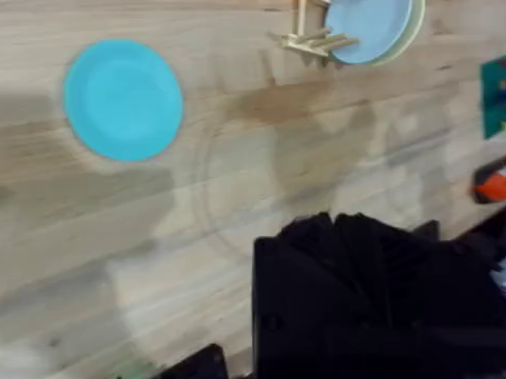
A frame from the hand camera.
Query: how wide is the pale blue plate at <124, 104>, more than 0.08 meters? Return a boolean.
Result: true
